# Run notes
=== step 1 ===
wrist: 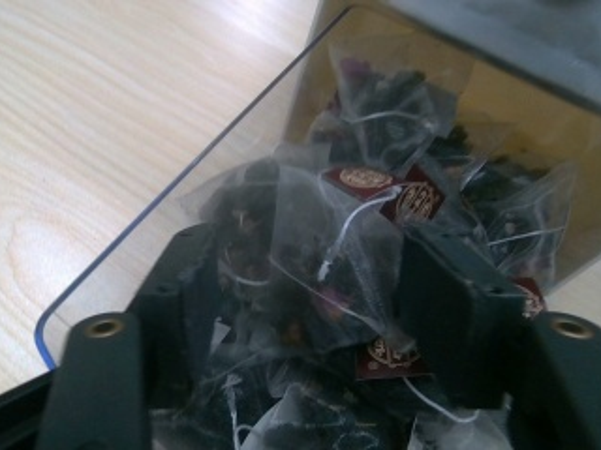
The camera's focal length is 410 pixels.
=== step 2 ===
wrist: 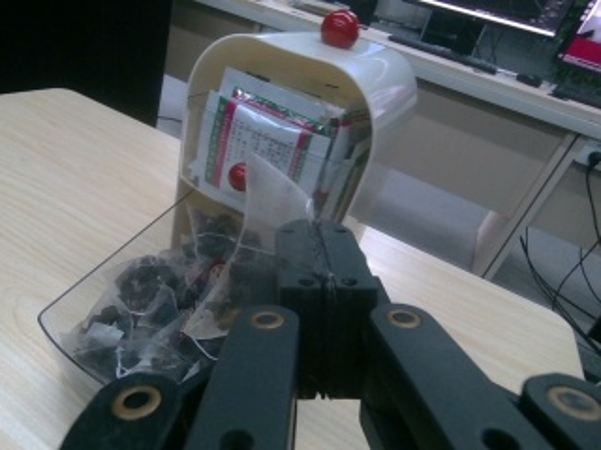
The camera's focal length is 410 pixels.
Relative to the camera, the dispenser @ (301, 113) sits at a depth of 25.3 centimeters.
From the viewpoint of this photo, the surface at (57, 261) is 33.1 centimeters away.
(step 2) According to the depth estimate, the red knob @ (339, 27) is 27.0 centimeters from the camera.
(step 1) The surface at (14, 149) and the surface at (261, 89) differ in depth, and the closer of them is the surface at (14, 149).
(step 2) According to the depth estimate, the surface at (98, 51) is 117.6 centimeters from the camera.
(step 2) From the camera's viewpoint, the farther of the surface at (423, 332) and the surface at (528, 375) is the surface at (528, 375).
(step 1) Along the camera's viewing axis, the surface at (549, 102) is 14.1 centimeters out.
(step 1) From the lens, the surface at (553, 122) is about 14.5 centimeters away.
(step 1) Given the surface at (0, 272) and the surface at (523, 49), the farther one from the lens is the surface at (0, 272).
